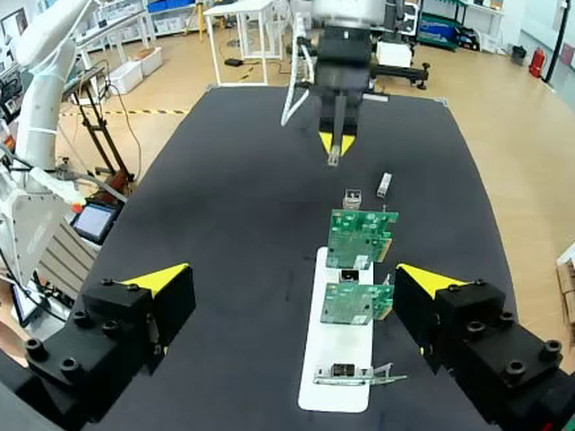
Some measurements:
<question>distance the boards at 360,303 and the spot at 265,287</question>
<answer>Approximately 15.8cm.</answer>
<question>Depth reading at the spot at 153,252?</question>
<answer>Approximately 41.1cm.</answer>
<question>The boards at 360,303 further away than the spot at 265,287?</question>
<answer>Nope.</answer>
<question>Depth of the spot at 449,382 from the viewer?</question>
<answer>Approximately 26.3cm.</answer>
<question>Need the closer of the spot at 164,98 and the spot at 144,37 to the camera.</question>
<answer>The spot at 164,98.</answer>
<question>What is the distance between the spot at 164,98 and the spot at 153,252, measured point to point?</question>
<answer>Approximately 238.4cm.</answer>
